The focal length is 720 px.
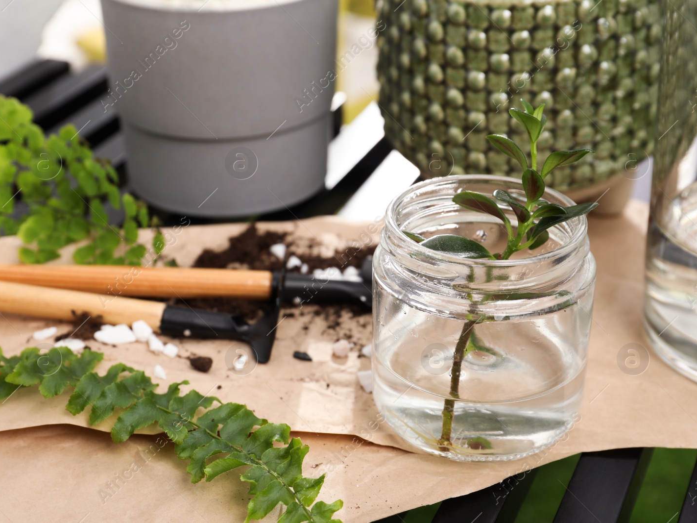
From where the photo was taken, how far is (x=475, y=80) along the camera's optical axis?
0.47 m

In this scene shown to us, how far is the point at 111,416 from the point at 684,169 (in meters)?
0.36

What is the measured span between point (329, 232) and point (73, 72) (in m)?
0.40

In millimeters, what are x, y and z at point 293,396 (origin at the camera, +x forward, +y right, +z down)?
(405, -31, 76)

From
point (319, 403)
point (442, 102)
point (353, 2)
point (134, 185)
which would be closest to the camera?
point (319, 403)

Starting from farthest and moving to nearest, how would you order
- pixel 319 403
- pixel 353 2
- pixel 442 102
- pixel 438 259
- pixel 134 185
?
pixel 353 2 > pixel 134 185 > pixel 442 102 > pixel 319 403 > pixel 438 259

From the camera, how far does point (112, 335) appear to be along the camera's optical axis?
44cm

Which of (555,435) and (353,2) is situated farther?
(353,2)

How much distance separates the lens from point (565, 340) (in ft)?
1.21

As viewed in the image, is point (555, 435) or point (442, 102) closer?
point (555, 435)

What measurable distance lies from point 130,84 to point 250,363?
249mm

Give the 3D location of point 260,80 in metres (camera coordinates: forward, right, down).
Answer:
(0.53, -0.06, -0.13)

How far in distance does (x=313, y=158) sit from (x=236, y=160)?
71 mm

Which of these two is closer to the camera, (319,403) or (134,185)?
(319,403)

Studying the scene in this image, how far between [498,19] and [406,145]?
0.12m

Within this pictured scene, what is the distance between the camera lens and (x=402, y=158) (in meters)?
0.65

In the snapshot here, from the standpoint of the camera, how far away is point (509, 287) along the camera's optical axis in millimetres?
330

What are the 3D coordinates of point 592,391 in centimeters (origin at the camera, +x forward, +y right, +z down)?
(41, 14, 7)

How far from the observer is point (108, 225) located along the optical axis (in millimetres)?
534

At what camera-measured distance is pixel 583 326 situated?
0.36 metres

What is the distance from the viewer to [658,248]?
0.44m

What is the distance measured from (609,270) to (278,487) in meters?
0.32

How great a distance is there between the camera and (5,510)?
0.33 m
